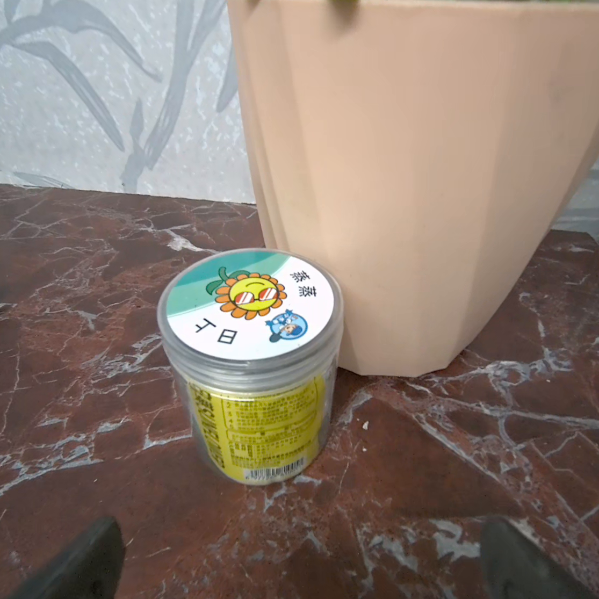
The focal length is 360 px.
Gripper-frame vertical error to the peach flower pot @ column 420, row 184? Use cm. 7.0 cm up
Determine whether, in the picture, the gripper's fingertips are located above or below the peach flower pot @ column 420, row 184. below
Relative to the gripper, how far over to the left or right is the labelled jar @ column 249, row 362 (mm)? 20 mm to the left
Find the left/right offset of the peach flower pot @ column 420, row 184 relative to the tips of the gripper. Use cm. 4.8 cm to the right
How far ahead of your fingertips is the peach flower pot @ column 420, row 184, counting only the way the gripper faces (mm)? 91 mm
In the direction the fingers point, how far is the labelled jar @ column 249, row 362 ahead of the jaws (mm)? 56 mm
